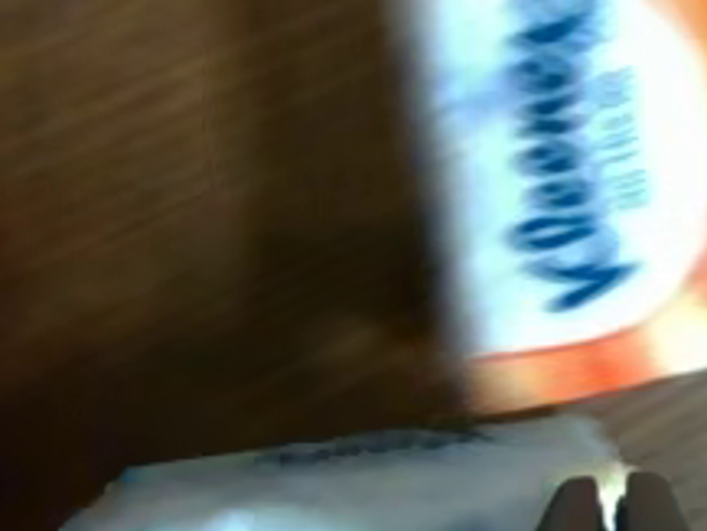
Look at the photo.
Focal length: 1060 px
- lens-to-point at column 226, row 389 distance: 5.0 inches.
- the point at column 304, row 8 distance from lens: 4.9 inches.
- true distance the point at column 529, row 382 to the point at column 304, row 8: 2.0 inches.
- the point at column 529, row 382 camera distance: 4.0 inches.
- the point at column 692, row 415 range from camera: 5.1 inches.
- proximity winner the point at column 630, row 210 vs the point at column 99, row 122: The point at column 630, row 210.
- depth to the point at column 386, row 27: 4.9 inches.
